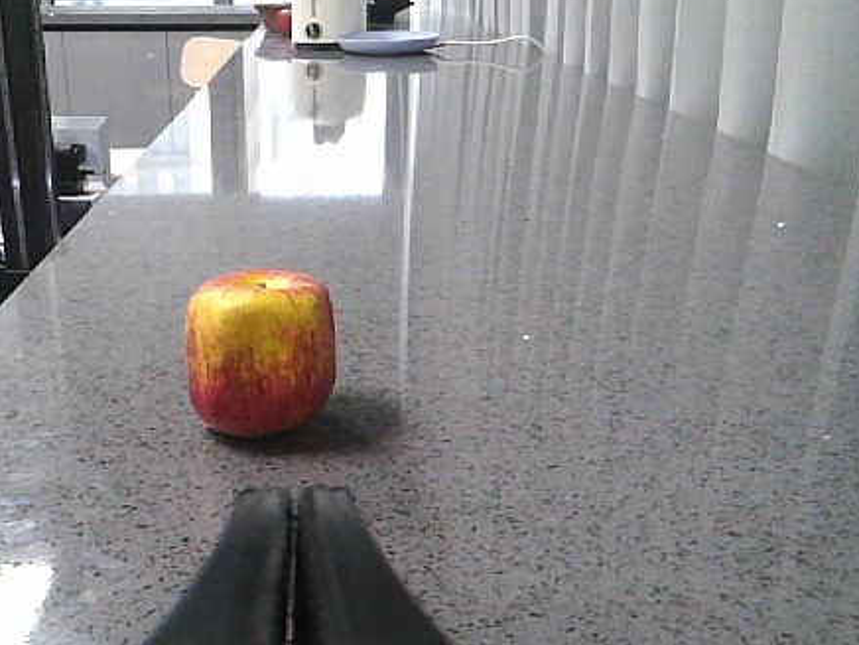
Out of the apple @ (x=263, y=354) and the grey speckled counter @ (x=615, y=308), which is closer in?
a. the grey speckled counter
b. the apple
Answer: b.
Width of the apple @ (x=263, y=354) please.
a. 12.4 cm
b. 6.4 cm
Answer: b.
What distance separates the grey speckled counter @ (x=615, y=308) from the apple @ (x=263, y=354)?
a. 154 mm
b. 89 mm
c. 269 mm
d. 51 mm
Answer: c.
